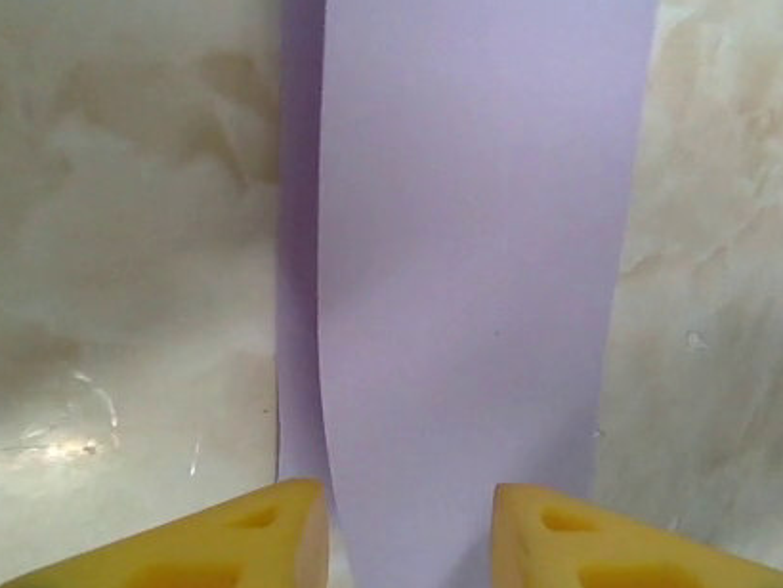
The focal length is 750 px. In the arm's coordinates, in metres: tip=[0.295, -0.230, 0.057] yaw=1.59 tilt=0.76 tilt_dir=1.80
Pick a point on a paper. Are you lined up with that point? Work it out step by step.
Paper: pixel (489, 14)
Spot straight below the gripper: (231, 392)
Error right in the picture ≈ 0.056 m
Error up in the picture ≈ 0.059 m
Picture right, in the arm's axes = (cos(yaw), sin(yaw)) = (cos(1.59), sin(1.59)) = (-0.019, 1.000)
Picture up, in the arm's axes = (-sin(yaw), cos(yaw)) = (-1.000, -0.019)
Move = error right * picture right + error up * picture up = 0.056 * (-0.019, 1.000) + 0.059 * (-1.000, -0.019) = (-0.060, 0.055) m
Goal = tip + move = (0.295, -0.230) + (-0.060, 0.055) = (0.235, -0.175) m
Length of the move = sqrt((-0.060)^2 + 0.055^2) = 0.081 m
Lined up (within 0.02 m)? 0.081 >= 0.02, so no
